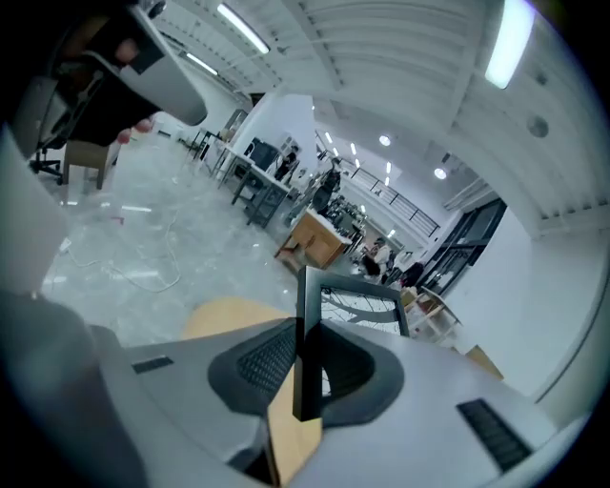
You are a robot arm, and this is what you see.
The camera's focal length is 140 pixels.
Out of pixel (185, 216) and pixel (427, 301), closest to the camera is pixel (185, 216).
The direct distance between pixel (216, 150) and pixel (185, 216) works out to 2.45 meters.
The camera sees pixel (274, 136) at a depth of 3.55 meters.
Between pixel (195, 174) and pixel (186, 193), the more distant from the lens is pixel (195, 174).
